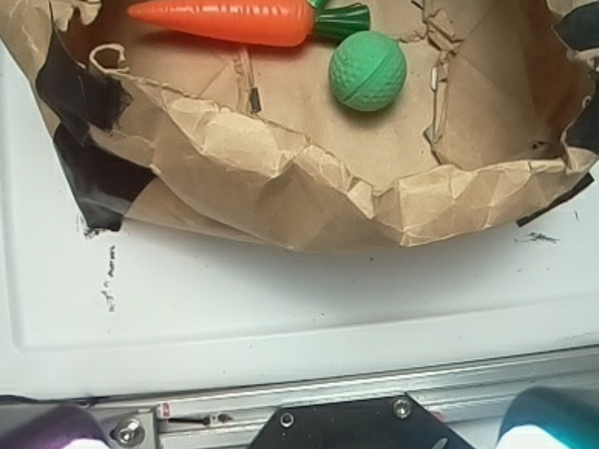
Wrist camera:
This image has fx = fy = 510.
### To end up at the orange carrot at (227, 17), should the green ball at (369, 71) be nudged left or right?
Left

### Vertical direction only, in the image: which way is the green ball at (369, 71) from the white tray at (283, 324), up or down?
Up

### Hey, quick question: would the green ball at (369, 71) be too wide for the gripper if the fingers open to 2.1 centimeters? Return a boolean.
True

### To bring the white tray at (283, 324) over to the orange carrot at (227, 17), does the robot need to move it down or up in the image?
Up

